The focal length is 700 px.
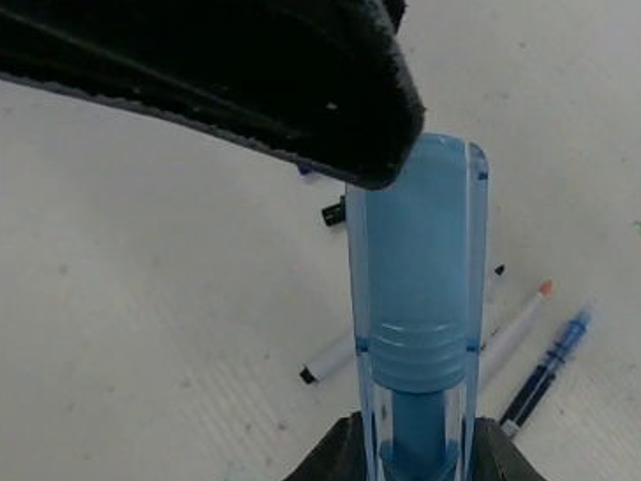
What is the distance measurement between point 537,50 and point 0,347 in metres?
0.297

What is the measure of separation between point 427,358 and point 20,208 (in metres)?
0.299

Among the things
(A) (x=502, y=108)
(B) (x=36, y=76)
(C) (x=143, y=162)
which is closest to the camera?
(B) (x=36, y=76)

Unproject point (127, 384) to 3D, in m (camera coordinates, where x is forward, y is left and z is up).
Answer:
(0.334, 0.089, -0.068)

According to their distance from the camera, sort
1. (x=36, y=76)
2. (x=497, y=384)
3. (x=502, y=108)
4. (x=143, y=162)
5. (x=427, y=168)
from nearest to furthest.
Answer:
(x=36, y=76), (x=427, y=168), (x=497, y=384), (x=502, y=108), (x=143, y=162)

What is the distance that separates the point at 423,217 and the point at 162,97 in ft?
0.189

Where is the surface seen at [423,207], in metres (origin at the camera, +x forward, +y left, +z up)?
(0.126, -0.019, 0.006)

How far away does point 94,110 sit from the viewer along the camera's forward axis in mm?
378

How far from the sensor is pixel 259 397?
319mm

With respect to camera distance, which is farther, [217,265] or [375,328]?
[217,265]

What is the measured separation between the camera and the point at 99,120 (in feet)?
1.232

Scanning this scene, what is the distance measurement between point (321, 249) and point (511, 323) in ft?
0.313

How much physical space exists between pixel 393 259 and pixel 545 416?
19.7cm

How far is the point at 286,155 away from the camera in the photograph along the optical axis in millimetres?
88

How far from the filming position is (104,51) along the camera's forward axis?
0.079 m

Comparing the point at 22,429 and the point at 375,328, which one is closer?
the point at 375,328

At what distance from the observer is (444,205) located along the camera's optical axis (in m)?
0.125

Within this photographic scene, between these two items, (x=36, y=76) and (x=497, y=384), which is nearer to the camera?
(x=36, y=76)

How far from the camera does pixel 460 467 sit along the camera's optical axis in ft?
0.442

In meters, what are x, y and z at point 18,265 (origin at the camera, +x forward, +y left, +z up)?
(0.363, 0.146, -0.013)

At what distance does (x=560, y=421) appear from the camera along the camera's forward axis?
11.29 inches

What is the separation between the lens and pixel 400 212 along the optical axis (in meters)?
0.126

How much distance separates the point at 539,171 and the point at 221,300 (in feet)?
0.530
